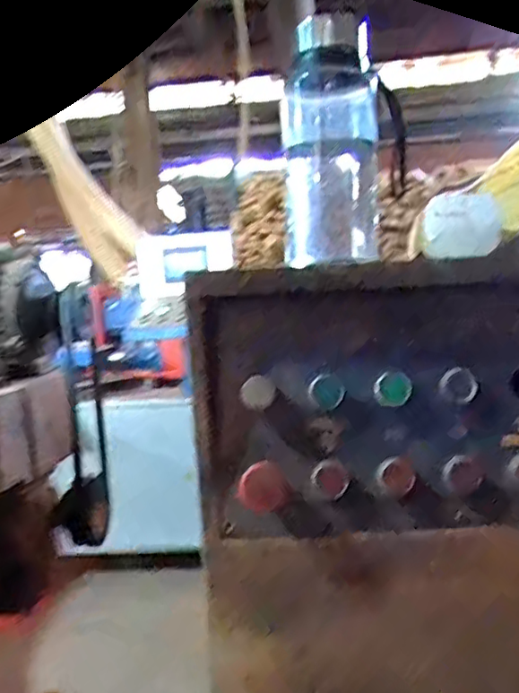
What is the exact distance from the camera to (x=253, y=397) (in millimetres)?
495

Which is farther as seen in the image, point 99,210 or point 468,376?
point 99,210

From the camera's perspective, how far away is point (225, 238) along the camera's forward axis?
2.332 meters

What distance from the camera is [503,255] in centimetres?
48.1

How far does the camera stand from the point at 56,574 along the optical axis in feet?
7.024

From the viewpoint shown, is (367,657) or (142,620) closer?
(367,657)

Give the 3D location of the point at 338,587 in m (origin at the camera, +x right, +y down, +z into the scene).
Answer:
(0.067, 0.204, 0.514)

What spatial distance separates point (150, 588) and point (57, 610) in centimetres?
31.8

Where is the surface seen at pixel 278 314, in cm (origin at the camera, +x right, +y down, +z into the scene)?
(1.5, -2.6, 48.8)

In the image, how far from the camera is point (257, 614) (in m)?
0.520

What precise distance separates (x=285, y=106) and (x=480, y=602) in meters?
0.481

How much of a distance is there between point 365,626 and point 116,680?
1894mm

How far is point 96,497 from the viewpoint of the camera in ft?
2.760

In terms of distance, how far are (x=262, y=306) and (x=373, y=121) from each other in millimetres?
212

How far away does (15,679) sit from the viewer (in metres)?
1.934

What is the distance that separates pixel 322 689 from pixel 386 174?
1.559 feet

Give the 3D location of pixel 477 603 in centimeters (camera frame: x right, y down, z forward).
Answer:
(19.6, 23.1, 54.4)

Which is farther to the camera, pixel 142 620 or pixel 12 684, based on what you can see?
pixel 142 620

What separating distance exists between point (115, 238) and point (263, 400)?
8.233 feet

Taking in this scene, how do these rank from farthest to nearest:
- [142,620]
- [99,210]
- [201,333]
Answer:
[99,210]
[142,620]
[201,333]

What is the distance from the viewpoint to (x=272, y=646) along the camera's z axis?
52.2 cm

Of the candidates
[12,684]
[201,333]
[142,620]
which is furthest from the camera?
[142,620]

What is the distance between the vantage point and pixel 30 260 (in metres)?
0.783
